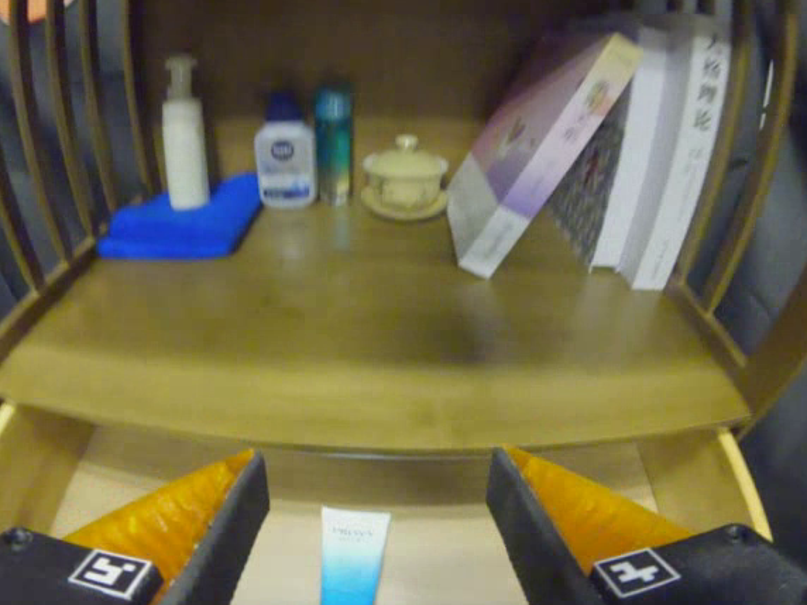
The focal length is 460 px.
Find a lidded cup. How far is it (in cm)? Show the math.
Location: (404, 176)
Opposite edges: (364, 176), (444, 180)
Apparent span = √((444 - 364)² + (180 - 176)²) = 80 px
True span ≈ 7.5 cm
Depth = focal length · true span / apparent span = 460 · 7.5 / 80 = 43.1 cm
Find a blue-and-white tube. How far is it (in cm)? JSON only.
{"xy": [352, 574], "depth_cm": 23.0}
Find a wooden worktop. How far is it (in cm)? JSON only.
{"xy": [373, 330], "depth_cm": 29.9}
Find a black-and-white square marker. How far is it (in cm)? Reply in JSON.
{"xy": [112, 574], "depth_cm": 5.7}
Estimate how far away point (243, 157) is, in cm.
47.3
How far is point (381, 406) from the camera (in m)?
0.242
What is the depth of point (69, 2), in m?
0.235
